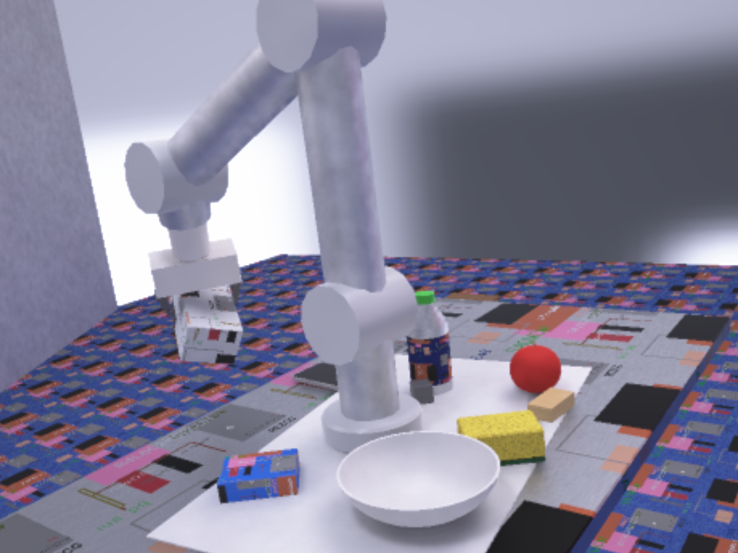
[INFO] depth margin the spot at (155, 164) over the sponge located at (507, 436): 147 mm.
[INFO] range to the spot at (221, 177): 1002 mm.
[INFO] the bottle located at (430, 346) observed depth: 1006 mm.
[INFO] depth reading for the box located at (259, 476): 777 mm.
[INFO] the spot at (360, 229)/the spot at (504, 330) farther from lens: The spot at (504, 330).
